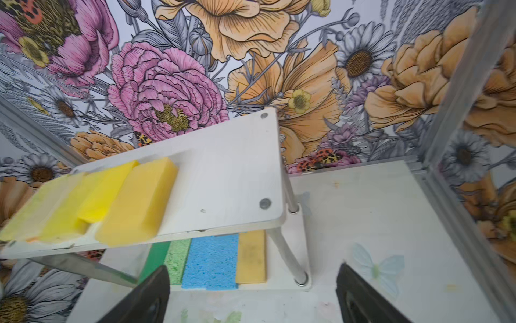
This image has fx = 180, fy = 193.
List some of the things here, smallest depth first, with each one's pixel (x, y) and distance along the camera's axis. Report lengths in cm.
- yellow sponge: [135, 215], 21.4 cm
- yellow sponge: [64, 224], 26.1 cm
- yellow sponge: [104, 186], 28.4 cm
- yellow sponge: [251, 268], 41.6 cm
- blue sponge: [211, 264], 46.1 cm
- green sponge: [156, 258], 52.3 cm

